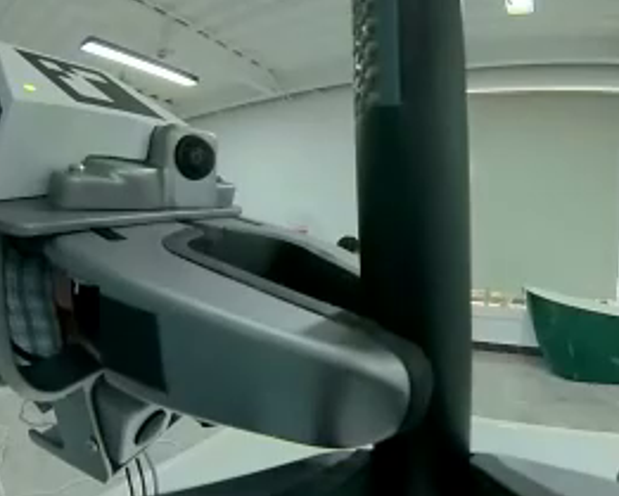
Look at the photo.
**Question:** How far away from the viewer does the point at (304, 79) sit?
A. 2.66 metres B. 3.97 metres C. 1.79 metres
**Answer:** B

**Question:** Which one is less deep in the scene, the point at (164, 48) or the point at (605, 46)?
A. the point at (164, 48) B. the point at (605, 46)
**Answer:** B

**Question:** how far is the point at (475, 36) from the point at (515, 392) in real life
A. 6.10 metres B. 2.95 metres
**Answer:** B

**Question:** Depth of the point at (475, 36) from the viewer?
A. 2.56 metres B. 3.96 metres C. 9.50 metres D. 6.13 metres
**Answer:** A

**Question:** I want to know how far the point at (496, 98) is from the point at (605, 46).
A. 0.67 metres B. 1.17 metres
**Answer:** B

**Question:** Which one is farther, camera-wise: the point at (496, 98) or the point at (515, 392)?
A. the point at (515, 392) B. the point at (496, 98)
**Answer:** B

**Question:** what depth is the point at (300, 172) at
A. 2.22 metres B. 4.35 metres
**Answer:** B

